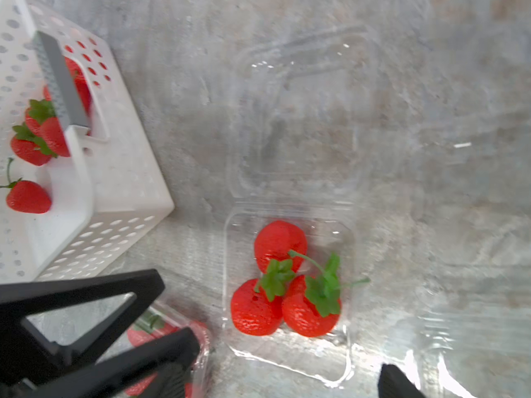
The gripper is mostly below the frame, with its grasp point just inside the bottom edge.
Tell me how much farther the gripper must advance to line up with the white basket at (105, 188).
around 13.2 centimeters
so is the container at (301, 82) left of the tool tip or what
nope
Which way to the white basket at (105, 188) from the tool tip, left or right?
left
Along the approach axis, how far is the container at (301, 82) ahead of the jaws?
around 16.8 centimeters
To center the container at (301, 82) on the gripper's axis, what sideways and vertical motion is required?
1.0 centimeters to the right, 8.1 centimeters up
